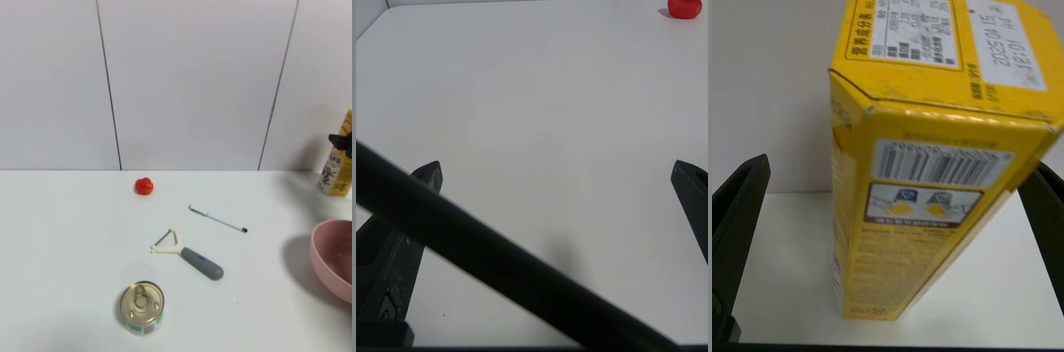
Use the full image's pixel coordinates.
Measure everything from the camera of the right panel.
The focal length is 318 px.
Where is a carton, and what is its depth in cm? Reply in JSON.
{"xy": [939, 102], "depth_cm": 6.5}
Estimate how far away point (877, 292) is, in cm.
17.0
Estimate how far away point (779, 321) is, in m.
0.237
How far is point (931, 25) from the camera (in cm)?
8.2
